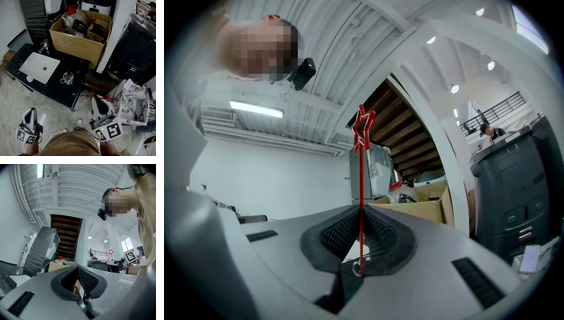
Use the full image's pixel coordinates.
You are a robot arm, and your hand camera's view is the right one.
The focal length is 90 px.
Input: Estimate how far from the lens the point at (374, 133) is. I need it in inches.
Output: 86.1 in.
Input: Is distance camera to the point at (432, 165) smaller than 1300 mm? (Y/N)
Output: N.
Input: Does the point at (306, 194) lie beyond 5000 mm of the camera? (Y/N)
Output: N.
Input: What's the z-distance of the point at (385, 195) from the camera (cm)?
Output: 116.4 cm.
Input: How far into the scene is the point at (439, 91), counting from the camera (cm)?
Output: 202.4 cm.
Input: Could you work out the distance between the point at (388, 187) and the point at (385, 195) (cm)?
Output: 13.4 cm.
